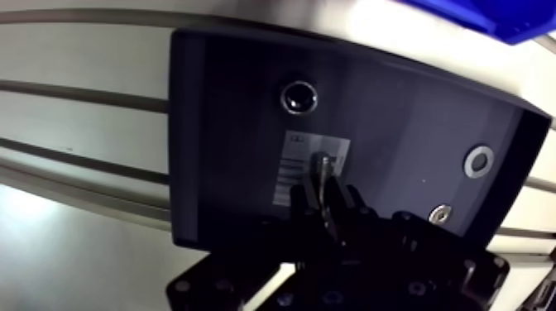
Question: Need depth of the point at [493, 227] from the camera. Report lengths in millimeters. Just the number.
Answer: 170

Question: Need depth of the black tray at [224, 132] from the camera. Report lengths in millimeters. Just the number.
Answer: 172

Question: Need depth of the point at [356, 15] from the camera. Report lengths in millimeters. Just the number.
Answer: 143

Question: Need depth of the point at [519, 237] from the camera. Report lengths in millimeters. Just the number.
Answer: 212

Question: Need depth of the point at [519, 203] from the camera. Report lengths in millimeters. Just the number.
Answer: 193

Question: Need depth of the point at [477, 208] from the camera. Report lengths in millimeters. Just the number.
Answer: 187

